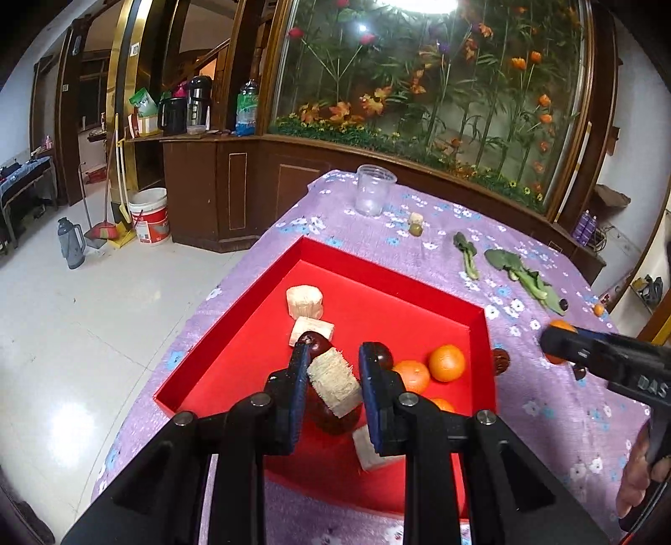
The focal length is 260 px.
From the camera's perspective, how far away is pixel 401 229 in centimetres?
46.7

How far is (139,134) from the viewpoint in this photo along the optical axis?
1.126 metres

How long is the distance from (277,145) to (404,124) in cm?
68.8

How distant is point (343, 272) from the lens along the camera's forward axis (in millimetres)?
304

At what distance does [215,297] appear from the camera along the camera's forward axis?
0.256 meters

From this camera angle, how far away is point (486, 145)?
43.98 inches

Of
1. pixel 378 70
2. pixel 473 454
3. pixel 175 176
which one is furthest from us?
pixel 175 176

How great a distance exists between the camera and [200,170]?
121.4cm

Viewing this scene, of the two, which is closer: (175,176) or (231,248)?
(175,176)

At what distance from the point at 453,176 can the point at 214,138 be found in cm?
130.1

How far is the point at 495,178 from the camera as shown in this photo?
119.7 centimetres

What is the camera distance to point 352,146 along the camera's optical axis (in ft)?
4.010

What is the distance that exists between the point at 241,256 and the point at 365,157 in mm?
952

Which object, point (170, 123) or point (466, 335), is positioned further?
point (170, 123)

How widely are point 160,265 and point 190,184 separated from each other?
1.774ft

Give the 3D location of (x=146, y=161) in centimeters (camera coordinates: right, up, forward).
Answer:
(-140.6, 90.7, 139.4)

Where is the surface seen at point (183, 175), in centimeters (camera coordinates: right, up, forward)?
(-89.5, 63.0, 123.8)
